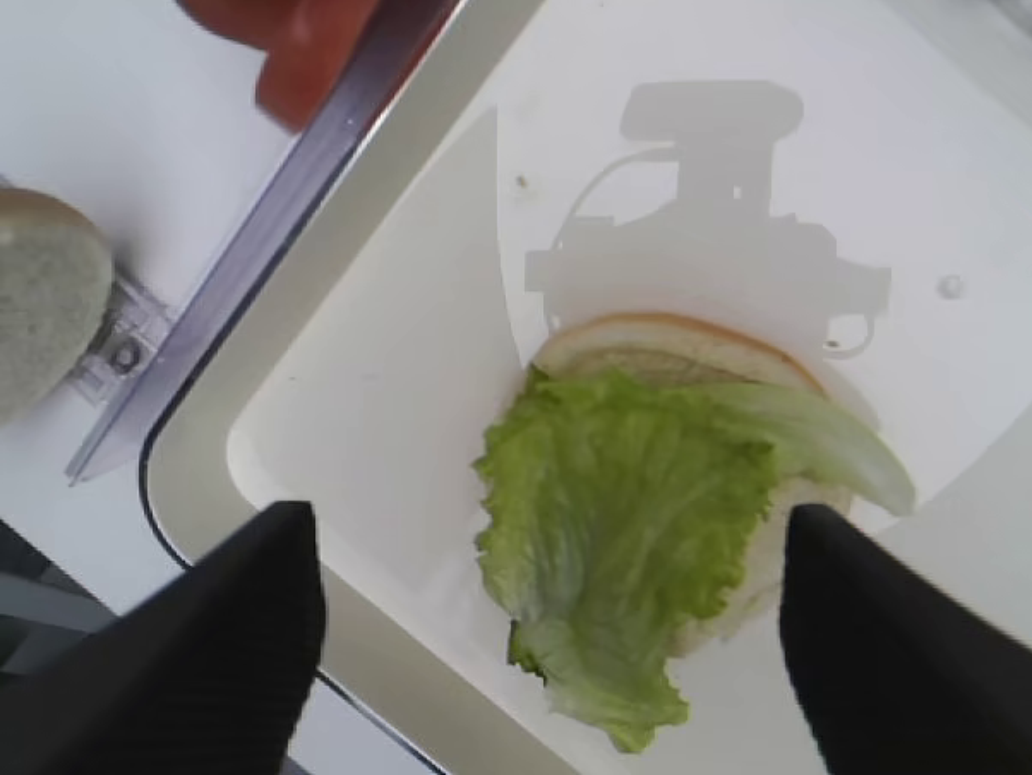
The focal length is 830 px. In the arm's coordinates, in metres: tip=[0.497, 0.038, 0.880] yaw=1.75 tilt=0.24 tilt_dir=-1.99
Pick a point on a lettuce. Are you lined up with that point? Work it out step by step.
Lettuce: at (624, 525)
Going straight down, the gripper lands at: (607, 421)
Offset right in the image ≈ 0.005 m
Offset up in the image ≈ -0.023 m
Image right, in the arm's axes = (cos(yaw), sin(yaw)) = (cos(1.75), sin(1.75)) = (-0.178, 0.984)
Image up, in the arm's axes = (-sin(yaw), cos(yaw)) = (-0.984, -0.178)
Move = offset right · image right + offset up · image up = 0.005 · (-0.178, 0.984) + (-0.023) · (-0.984, -0.178) = (0.022, 0.009) m
New position = tip + move = (0.497, 0.038) + (0.022, 0.009) = (0.519, 0.047) m
Length of the move = √(0.022² + 0.009²) = 0.024 m
Lined up (within 0.02 m)? 0.024 ≥ 0.02, so no
